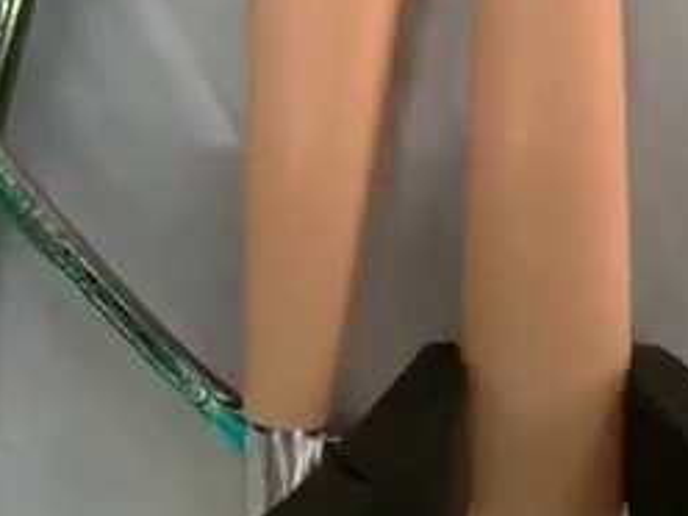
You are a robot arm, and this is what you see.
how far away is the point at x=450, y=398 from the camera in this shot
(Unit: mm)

91

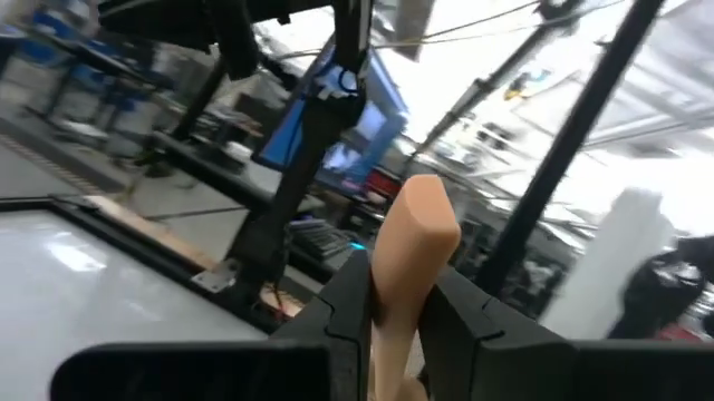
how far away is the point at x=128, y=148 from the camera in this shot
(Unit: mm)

4055

